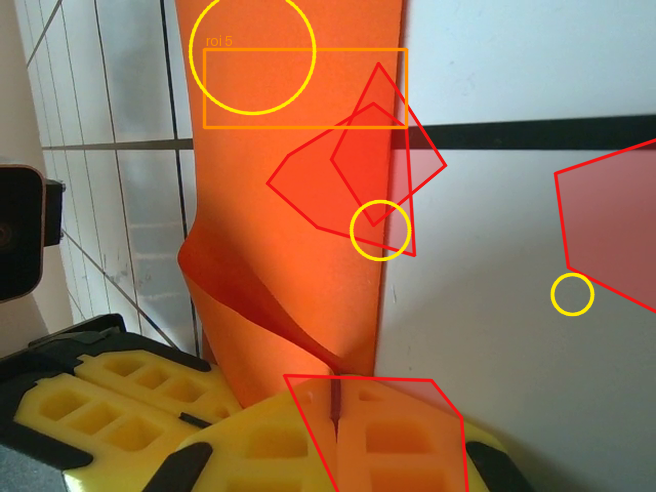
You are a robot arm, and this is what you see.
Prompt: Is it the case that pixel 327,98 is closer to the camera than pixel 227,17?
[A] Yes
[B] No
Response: [A] Yes

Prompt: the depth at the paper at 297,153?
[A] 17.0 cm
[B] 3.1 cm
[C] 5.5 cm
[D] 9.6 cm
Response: [D] 9.6 cm

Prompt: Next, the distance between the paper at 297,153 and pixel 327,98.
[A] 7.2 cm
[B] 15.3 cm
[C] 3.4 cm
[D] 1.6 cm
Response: [D] 1.6 cm

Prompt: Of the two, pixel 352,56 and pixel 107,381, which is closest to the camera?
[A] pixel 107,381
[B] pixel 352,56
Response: [B] pixel 352,56

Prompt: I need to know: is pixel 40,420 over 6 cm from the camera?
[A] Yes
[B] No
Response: [A] Yes

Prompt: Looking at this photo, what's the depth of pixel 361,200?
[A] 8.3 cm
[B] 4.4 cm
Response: [A] 8.3 cm

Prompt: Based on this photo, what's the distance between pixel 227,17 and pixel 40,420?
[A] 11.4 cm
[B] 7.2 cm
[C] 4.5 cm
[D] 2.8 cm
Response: [A] 11.4 cm

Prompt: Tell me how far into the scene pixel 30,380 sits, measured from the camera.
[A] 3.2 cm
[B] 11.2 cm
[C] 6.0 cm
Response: [B] 11.2 cm

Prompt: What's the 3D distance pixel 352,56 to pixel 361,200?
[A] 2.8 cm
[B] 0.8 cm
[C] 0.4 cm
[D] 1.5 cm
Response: [A] 2.8 cm

